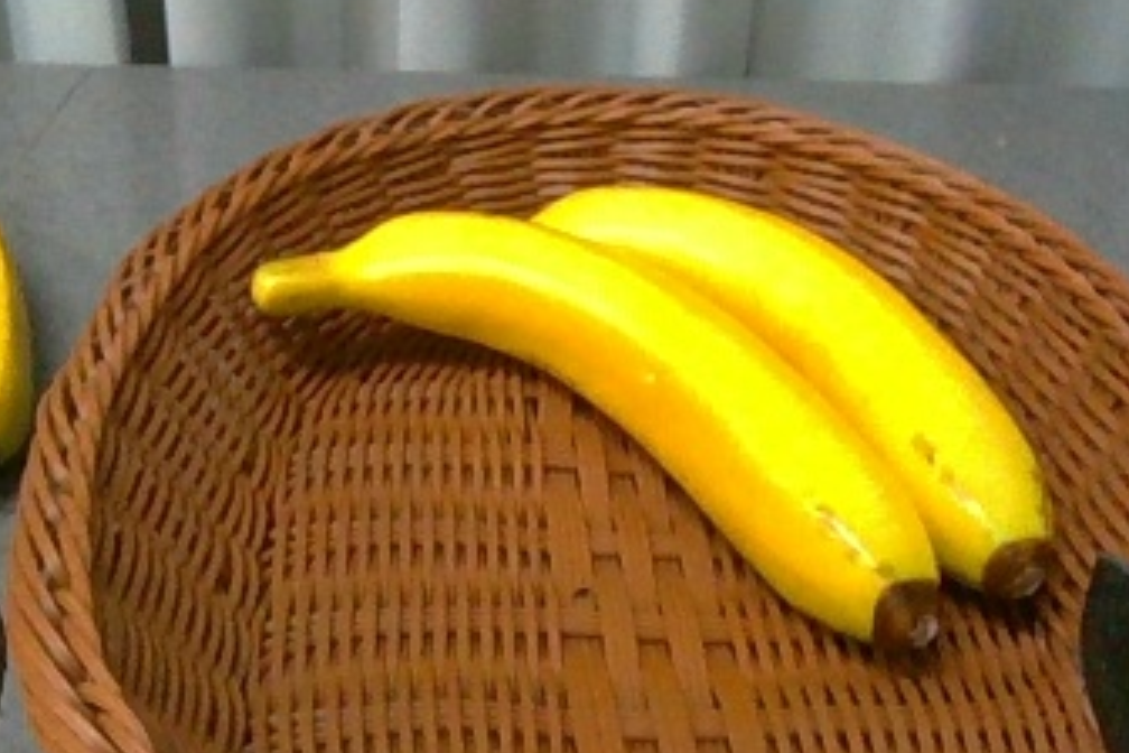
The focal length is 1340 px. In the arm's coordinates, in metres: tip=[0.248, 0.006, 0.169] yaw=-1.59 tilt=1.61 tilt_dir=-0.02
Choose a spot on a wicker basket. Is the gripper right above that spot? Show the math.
Wicker basket: pixel (445, 737)
Spot straight below the gripper: below the picture
Offset right in the picture ≈ 0.000 m
Offset up in the picture ≈ 0.122 m
Picture right, in the arm's axes = (cos(yaw), sin(yaw)) = (cos(-1.59), sin(-1.59)) = (-0.019, -1.000)
Picture up, in the arm's axes = (-sin(yaw), cos(yaw)) = (1.000, -0.019)
Move = offset right * picture right + offset up * picture up = 0.000 * (-0.019, -1.000) + 0.122 * (1.000, -0.019) = (0.122, -0.002) m
Goal = tip + move = (0.248, 0.006) + (0.122, -0.002) = (0.370, 0.004) m
Distance to move = sqrt(0.122^2 + (-0.002)^2) = 0.122 m
Lined up (within 0.02 m)? 0.122 >= 0.02, so no
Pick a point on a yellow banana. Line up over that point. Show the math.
Yellow banana: pixel (818, 300)
Spot straight below the gripper: below the picture
Offset right in the picture ≈ 0.102 m
Offset up in the picture ≈ 0.237 m
Picture right, in the arm's axes = (cos(yaw), sin(yaw)) = (cos(-1.59), sin(-1.59)) = (-0.019, -1.000)
Picture up, in the arm's axes = (-sin(yaw), cos(yaw)) = (1.000, -0.019)
Move = offset right * picture right + offset up * picture up = 0.102 * (-0.019, -1.000) + 0.237 * (1.000, -0.019) = (0.235, -0.107) m
Goal = tip + move = (0.248, 0.006) + (0.235, -0.107) = (0.483, -0.101) m
Distance to move = sqrt(0.235^2 + (-0.107)^2) = 0.258 m
Lined up before moving (within 0.02 m)? 0.258 >= 0.02, so no
